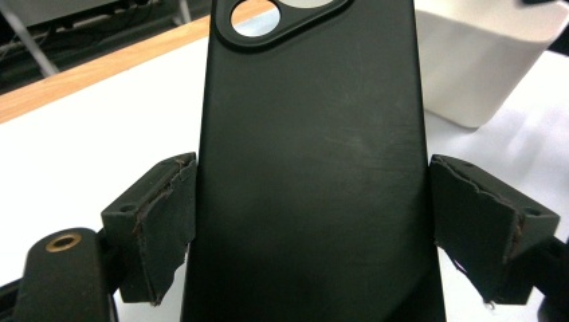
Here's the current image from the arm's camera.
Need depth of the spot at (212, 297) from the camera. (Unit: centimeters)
9.0 cm

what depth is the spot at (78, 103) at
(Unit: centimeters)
31.5 cm

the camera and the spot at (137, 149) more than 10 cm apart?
yep

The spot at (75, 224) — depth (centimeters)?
22.1 cm

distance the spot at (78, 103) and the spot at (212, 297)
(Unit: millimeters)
320 mm

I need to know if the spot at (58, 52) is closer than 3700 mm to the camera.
yep

